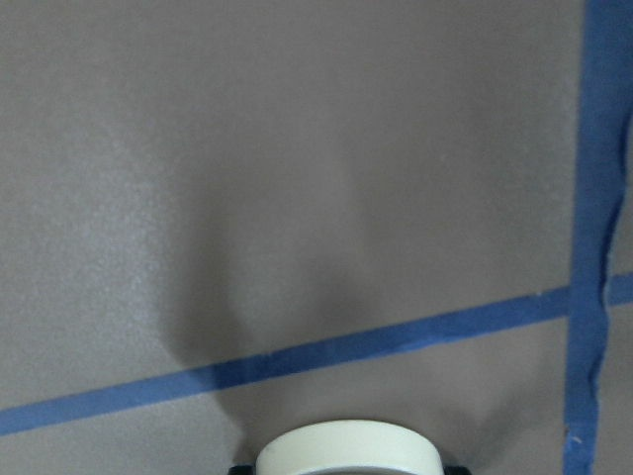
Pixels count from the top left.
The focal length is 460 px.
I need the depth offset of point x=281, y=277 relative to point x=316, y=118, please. About 21 millimetres.
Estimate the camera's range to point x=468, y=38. About 78 millimetres.
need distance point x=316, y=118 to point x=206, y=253 About 39 millimetres.
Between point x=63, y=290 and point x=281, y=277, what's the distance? About 51 millimetres.
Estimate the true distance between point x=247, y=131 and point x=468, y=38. About 42 millimetres.
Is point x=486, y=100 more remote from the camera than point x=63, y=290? No.
